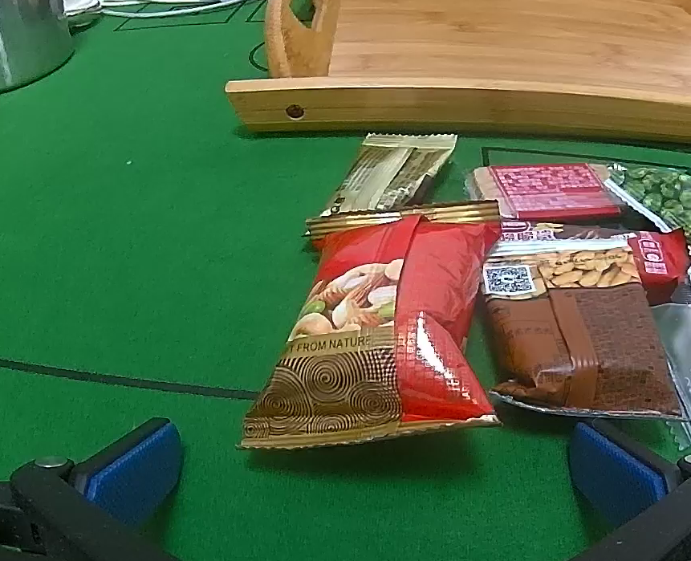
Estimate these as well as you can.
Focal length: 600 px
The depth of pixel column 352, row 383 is 14.0 cm.
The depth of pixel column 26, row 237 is 23.4 cm.
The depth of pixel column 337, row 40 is 34.6 cm.
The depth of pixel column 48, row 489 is 8.5 cm.
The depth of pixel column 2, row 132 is 31.2 cm.
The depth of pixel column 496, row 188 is 23.0 cm.
